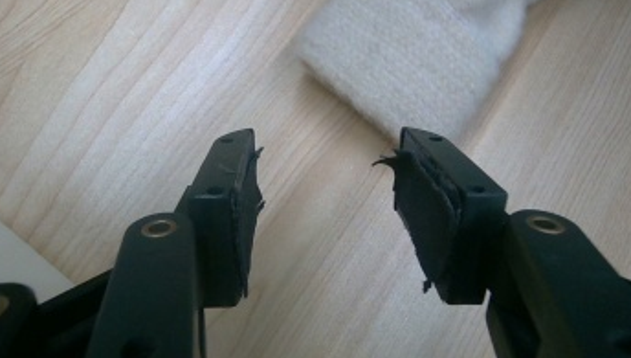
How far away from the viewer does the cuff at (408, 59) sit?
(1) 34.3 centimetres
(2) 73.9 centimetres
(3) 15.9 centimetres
3
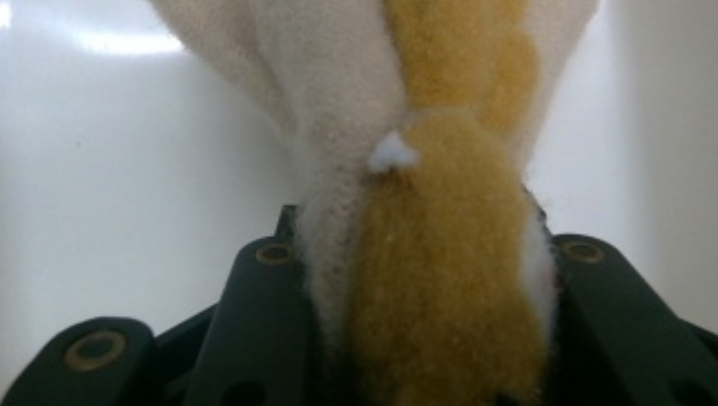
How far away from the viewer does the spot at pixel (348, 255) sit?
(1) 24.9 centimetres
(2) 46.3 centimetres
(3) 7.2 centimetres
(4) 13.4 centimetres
3
